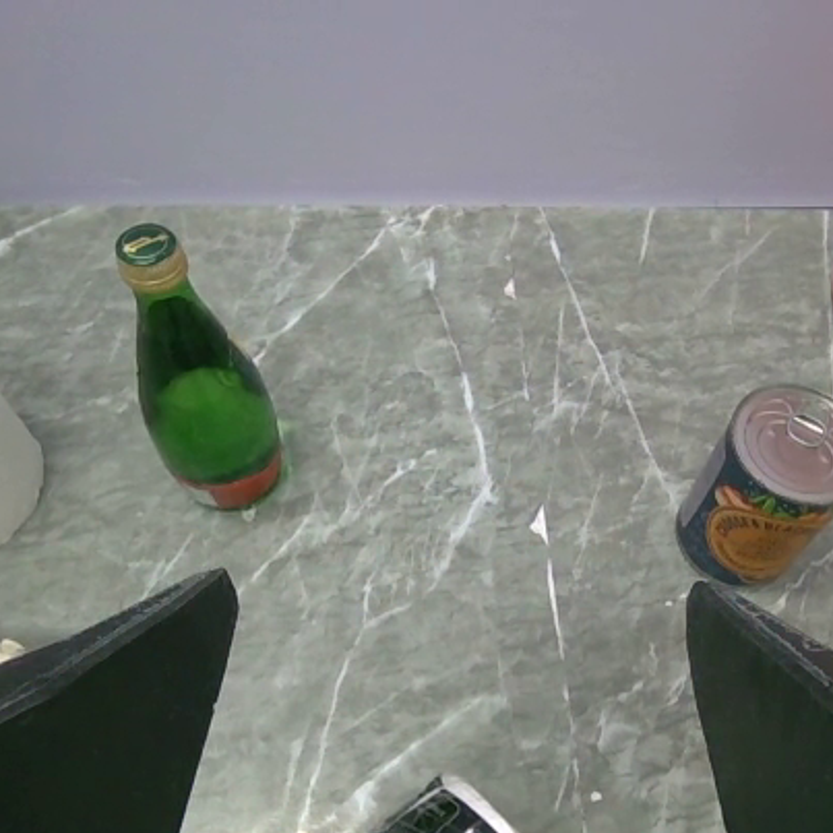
Which image half, left or right, should the arm drop a lid in so it is on the other side from the green bottle near (205, 402)?
Answer:
right
Sliding the green bottle near (205, 402) straight sideways out of the frame, which way is the longer trip, left or right?
Answer:
right
